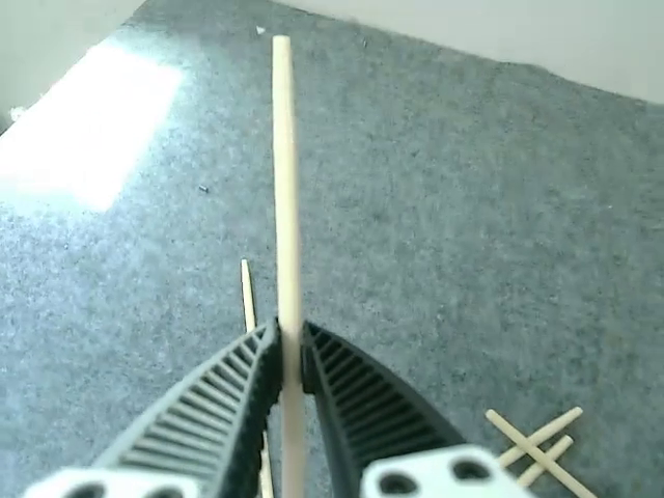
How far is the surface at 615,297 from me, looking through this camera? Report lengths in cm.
28.2cm or so.
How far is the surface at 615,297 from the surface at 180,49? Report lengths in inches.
It's about 13.7in.
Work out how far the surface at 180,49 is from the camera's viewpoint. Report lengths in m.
0.364m.
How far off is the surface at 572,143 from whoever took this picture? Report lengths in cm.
Maybe 31.9cm.
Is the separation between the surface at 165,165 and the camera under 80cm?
Yes
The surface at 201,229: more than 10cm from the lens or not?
Yes
